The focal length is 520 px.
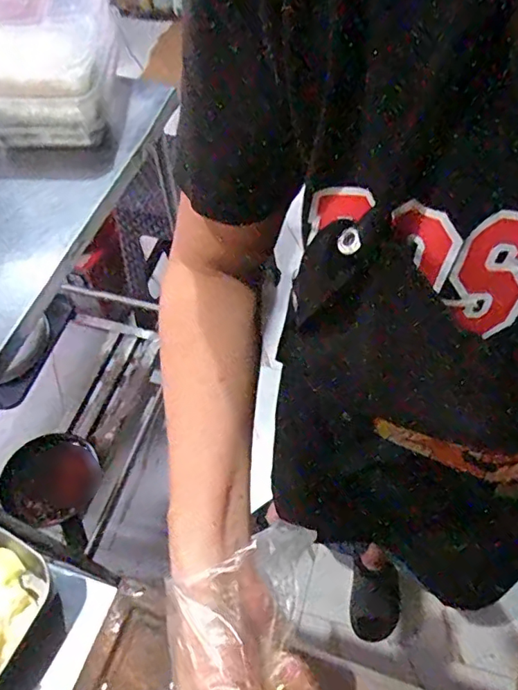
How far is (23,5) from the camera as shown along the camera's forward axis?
727 millimetres

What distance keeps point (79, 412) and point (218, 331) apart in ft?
3.09

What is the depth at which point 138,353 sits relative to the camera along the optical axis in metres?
1.29

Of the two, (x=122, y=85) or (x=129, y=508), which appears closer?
(x=122, y=85)

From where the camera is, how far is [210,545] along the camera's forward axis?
11.59 inches

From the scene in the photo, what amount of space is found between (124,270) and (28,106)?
24.36 inches

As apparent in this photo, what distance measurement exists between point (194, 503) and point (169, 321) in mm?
125

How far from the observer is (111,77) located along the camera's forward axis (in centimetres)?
76.0

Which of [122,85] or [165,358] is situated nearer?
[165,358]

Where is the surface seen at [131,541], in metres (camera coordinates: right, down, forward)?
(-0.306, 0.474, 1.196)

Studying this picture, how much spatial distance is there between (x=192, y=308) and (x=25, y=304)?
362mm

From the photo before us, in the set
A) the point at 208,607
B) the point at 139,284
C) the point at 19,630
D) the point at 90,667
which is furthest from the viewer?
the point at 139,284

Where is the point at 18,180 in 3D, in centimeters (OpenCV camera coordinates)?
(-33.7, -22.7, 73.6)

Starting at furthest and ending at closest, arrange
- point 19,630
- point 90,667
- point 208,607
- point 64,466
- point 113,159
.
point 64,466, point 113,159, point 19,630, point 90,667, point 208,607

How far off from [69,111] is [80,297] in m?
0.65

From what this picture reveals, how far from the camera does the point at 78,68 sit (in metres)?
0.69

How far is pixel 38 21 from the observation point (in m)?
0.72

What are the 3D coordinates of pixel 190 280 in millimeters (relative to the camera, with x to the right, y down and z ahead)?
(-46, -42, 348)

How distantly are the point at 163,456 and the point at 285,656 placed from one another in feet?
3.72

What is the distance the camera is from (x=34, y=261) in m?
0.66

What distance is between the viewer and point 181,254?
0.35 m

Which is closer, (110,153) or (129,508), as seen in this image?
(110,153)

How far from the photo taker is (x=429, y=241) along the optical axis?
0.740 ft
